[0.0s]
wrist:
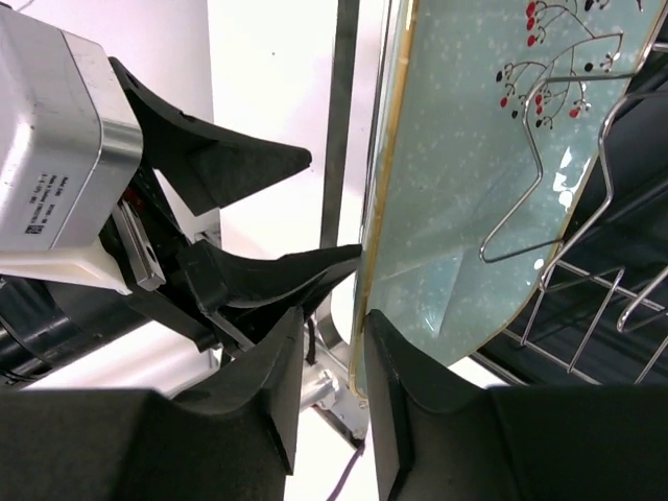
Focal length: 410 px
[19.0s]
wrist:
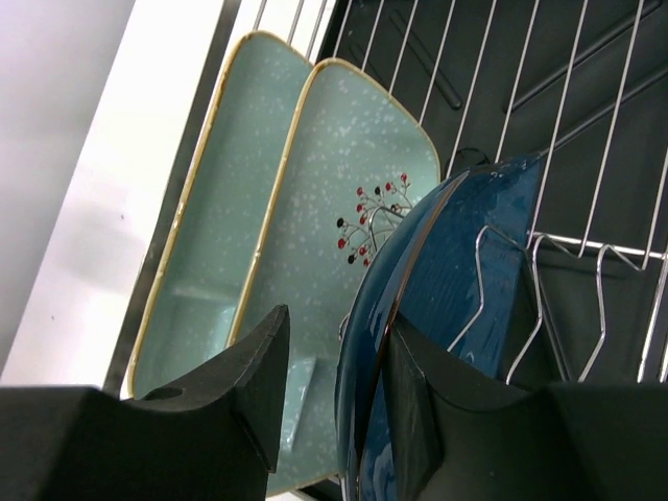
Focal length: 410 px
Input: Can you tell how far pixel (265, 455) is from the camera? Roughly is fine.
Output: It's about 96 mm away.
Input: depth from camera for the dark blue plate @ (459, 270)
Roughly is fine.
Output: Roughly 200 mm.
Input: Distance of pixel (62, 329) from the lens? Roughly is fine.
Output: It's 508 mm away.
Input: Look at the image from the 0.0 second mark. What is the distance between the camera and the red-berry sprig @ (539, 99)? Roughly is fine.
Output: I'd say 165 mm.
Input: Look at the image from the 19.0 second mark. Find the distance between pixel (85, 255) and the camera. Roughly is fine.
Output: It's about 519 mm away.
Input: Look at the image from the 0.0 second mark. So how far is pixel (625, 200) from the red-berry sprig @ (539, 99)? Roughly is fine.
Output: ~99 mm
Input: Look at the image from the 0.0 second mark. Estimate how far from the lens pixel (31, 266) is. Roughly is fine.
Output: About 114 mm from the camera.
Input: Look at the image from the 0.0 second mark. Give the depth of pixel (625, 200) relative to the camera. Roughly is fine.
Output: The camera is 221 mm from pixel (625, 200).
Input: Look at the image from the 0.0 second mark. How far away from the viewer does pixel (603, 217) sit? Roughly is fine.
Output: Depth: 232 mm.
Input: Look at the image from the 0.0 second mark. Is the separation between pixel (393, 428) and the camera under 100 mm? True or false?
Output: True.
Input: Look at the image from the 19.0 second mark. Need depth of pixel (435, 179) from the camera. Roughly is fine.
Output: I'd say 262 mm.
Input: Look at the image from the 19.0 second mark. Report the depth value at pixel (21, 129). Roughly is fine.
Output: Its depth is about 587 mm.
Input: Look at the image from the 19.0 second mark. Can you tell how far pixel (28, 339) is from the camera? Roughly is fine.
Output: I'd say 534 mm.
